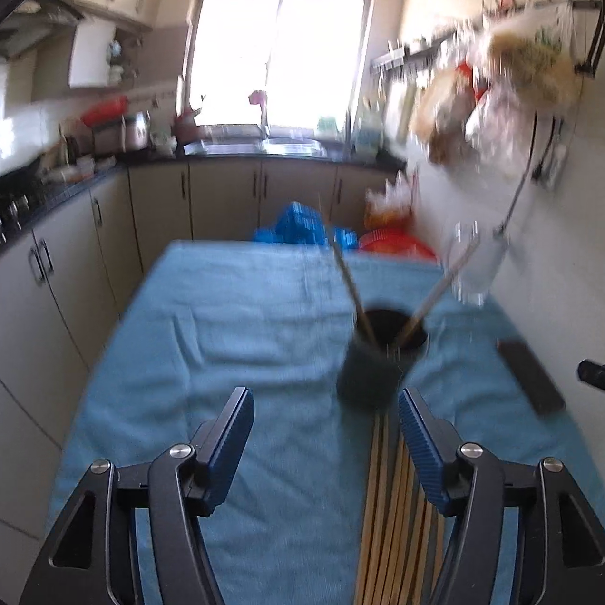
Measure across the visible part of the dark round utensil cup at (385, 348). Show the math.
Physical size ≈ 11.3 cm
Edges: (367, 408), (398, 311)
Size in pixels = sqrt((398 - 367)^2 + (408 - 311)^2) = 102 px
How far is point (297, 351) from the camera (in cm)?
37.9
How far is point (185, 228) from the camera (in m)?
1.382
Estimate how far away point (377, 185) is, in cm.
136.5
